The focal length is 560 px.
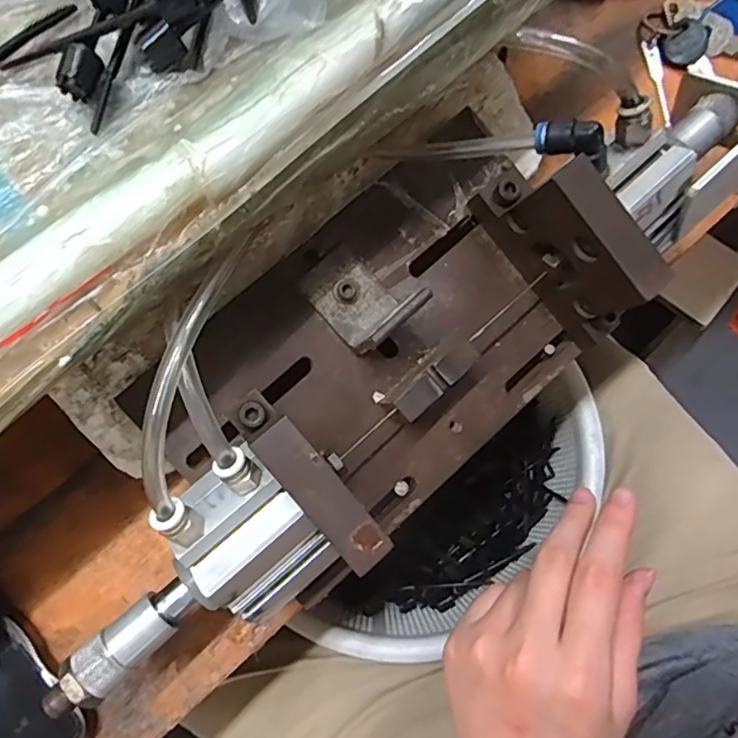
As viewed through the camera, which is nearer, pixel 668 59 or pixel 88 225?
pixel 88 225

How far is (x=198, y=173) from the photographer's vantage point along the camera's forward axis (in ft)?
0.648

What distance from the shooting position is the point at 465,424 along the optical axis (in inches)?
12.33

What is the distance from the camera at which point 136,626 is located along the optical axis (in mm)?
232

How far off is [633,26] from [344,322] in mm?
319

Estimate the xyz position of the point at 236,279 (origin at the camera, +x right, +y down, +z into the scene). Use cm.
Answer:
(-7.3, -4.8, 30.6)

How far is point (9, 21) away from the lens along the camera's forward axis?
0.238 meters

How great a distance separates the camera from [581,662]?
0.703ft

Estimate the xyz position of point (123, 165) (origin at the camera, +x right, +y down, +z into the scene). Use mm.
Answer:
(-90, -74, 205)

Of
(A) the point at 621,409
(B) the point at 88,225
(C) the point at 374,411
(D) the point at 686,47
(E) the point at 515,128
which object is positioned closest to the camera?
(B) the point at 88,225

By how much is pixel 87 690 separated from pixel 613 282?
295mm

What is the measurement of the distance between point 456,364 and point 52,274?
179mm

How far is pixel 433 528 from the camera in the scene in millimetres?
529

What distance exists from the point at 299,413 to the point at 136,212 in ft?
0.445

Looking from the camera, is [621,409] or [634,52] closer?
[634,52]

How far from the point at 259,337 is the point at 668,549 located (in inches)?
14.20

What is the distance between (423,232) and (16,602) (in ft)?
1.002

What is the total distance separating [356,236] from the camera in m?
0.306

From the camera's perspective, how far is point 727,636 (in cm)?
37.6

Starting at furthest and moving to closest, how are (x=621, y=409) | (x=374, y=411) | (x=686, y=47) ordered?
(x=621, y=409)
(x=686, y=47)
(x=374, y=411)

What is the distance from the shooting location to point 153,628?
0.763 ft

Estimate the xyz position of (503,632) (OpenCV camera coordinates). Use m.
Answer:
(0.057, 0.113, 0.236)
